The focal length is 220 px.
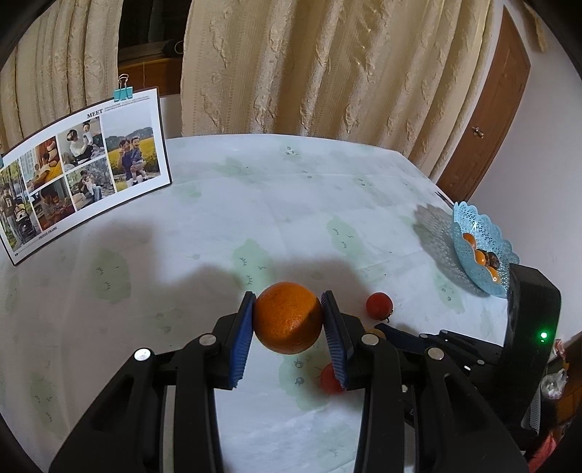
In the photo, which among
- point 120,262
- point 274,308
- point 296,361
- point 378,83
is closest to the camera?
point 274,308

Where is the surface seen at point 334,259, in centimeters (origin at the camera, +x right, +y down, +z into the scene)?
(5.1, 2.2, 25.0)

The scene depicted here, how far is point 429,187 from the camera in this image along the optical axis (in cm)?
46.9

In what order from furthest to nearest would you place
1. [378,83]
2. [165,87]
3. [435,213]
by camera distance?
[378,83] > [165,87] > [435,213]

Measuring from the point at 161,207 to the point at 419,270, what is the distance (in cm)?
34.9

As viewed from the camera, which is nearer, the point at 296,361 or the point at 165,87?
the point at 296,361

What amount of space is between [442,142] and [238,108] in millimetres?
909

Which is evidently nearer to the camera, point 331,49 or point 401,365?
point 401,365

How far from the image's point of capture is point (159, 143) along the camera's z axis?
24.4 centimetres

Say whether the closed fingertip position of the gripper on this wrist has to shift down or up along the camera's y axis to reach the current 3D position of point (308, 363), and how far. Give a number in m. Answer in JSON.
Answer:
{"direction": "down", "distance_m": 0.069}

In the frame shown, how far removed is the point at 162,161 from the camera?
25.8 cm

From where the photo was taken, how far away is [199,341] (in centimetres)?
7.3

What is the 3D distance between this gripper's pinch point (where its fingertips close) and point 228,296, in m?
0.085

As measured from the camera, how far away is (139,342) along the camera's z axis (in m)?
0.143

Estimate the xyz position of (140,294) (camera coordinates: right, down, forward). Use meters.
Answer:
(-0.139, 0.051, 0.172)

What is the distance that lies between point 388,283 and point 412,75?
2.532ft

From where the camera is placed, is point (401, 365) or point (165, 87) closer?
point (401, 365)

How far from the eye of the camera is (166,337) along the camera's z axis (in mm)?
154

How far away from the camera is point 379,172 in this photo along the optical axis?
438mm

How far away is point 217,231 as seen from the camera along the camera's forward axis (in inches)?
9.59

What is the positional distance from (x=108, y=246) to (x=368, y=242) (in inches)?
12.63

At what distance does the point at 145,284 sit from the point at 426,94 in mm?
1015

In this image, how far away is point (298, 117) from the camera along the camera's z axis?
22.29 inches

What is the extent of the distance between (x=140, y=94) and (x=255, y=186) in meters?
0.212

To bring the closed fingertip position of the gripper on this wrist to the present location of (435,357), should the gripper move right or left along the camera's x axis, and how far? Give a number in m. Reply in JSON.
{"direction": "right", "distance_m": 0.053}

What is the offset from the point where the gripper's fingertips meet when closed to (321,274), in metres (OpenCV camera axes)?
(0.034, 0.001, 0.102)

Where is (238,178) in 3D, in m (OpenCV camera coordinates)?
(-0.074, -0.091, 0.317)
